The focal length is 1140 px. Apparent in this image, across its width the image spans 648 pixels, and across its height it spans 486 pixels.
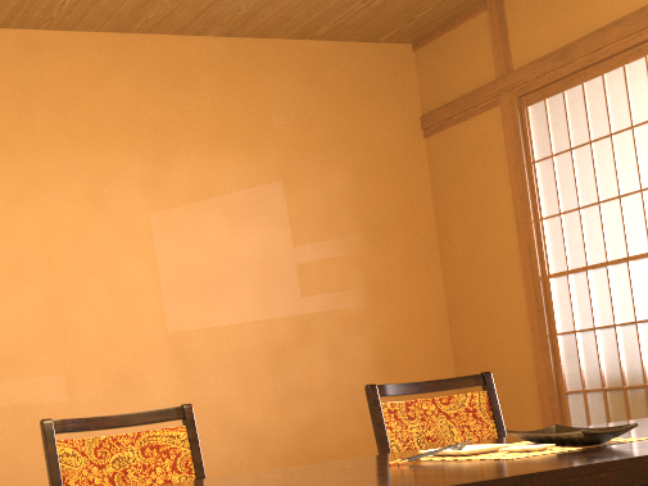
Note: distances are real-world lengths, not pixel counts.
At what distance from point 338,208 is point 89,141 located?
57.6 inches

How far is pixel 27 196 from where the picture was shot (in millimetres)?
5479

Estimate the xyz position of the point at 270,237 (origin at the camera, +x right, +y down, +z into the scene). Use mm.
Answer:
(-290, -27, 6118)

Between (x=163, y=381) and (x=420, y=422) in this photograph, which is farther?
(x=163, y=381)

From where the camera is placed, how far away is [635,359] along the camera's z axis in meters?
8.99

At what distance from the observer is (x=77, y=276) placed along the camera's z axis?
18.2 feet

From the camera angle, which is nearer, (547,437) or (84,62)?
(547,437)

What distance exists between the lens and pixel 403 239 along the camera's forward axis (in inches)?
258

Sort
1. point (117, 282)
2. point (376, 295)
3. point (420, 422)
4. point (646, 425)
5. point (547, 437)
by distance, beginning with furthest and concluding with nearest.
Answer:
point (376, 295), point (117, 282), point (420, 422), point (646, 425), point (547, 437)

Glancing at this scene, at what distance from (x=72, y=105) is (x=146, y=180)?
1.74ft

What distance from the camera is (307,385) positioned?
607cm

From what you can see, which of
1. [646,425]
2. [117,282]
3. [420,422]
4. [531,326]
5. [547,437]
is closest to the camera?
[547,437]

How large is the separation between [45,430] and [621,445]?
1616mm

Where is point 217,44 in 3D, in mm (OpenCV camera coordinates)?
(-575, -1065, 6167)

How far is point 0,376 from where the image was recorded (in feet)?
17.2

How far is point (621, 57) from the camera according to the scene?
18.0ft

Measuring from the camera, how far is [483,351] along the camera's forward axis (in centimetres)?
635

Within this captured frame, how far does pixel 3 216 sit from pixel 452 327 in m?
2.63

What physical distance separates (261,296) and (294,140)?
90 cm

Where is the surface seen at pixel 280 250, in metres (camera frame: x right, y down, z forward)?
(-0.24, 0.04, 6.14)

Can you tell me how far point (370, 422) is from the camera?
20.4 ft

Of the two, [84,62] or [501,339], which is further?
[501,339]

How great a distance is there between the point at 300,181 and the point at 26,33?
166 cm
